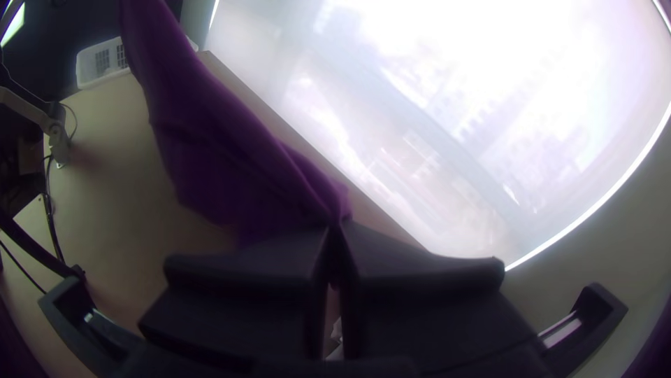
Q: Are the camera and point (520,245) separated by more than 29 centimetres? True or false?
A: True.
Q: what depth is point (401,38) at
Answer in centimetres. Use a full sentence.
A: The z-distance from the camera to point (401,38) is 66.0 centimetres.
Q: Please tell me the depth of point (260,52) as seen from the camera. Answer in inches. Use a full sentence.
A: Relative to the camera, point (260,52) sits at a depth of 39.8 inches.
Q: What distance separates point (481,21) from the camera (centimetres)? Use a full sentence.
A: The z-distance from the camera to point (481,21) is 49.1 centimetres.
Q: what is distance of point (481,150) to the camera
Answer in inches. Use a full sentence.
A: Looking through the camera, point (481,150) is about 25.6 inches away.
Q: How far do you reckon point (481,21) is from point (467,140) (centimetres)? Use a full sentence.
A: Point (481,21) and point (467,140) are 36.8 centimetres apart.
